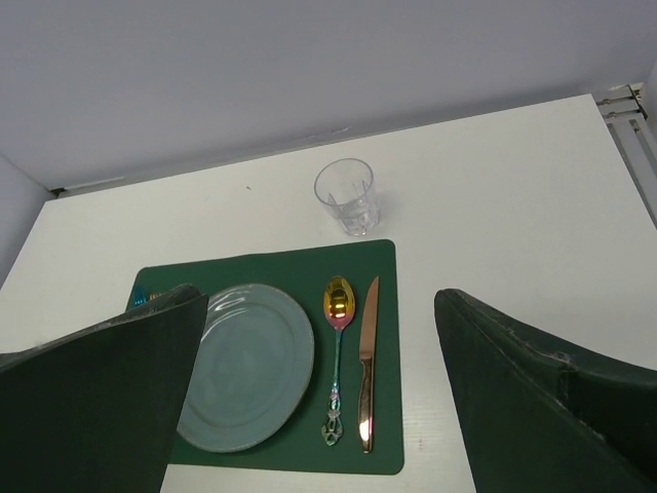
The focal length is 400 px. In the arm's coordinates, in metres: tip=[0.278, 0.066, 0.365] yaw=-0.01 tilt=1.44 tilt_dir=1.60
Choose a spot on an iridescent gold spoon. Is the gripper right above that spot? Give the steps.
Iridescent gold spoon: at (339, 295)
Spot straight below the gripper: (423, 430)
Gap right in the image: about -0.087 m
Gap up in the image: about 0.164 m
Image right, in the arm's axes = (cos(yaw), sin(yaw)) = (cos(-0.01), sin(-0.01)) = (1.000, -0.010)
Image up, in the arm's axes = (-sin(yaw), cos(yaw)) = (0.010, 1.000)
Move = gap right * image right + gap up * image up = -0.087 * (1.000, -0.010) + 0.164 * (0.010, 1.000) = (-0.085, 0.165) m
Target = tip + move = (0.278, 0.066) + (-0.085, 0.165) = (0.193, 0.231) m
Distance to move = sqrt((-0.085)^2 + 0.165^2) = 0.186 m
Lined up (within 0.02 m)? 0.186 >= 0.02, so no
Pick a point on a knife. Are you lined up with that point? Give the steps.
Knife: at (368, 329)
Spot straight below the gripper: (423, 430)
Gap right in the image: about -0.055 m
Gap up in the image: about 0.122 m
Image right, in the arm's axes = (cos(yaw), sin(yaw)) = (cos(-0.01), sin(-0.01)) = (1.000, -0.010)
Image up, in the arm's axes = (-sin(yaw), cos(yaw)) = (0.010, 1.000)
Move = gap right * image right + gap up * image up = -0.055 * (1.000, -0.010) + 0.122 * (0.010, 1.000) = (-0.054, 0.123) m
Target = tip + move = (0.278, 0.066) + (-0.054, 0.123) = (0.224, 0.189) m
Distance to move = sqrt((-0.054)^2 + 0.123^2) = 0.134 m
Lined up (within 0.02 m)? 0.134 >= 0.02, so no
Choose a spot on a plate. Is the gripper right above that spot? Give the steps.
Plate: at (252, 372)
Spot straight below the gripper: (423, 430)
Gap right in the image: about -0.213 m
Gap up in the image: about 0.079 m
Image right, in the arm's axes = (cos(yaw), sin(yaw)) = (cos(-0.01), sin(-0.01)) = (1.000, -0.010)
Image up, in the arm's axes = (-sin(yaw), cos(yaw)) = (0.010, 1.000)
Move = gap right * image right + gap up * image up = -0.213 * (1.000, -0.010) + 0.079 * (0.010, 1.000) = (-0.212, 0.081) m
Target = tip + move = (0.278, 0.066) + (-0.212, 0.081) = (0.066, 0.147) m
Distance to move = sqrt((-0.212)^2 + 0.081^2) = 0.227 m
Lined up (within 0.02 m)? 0.227 >= 0.02, so no
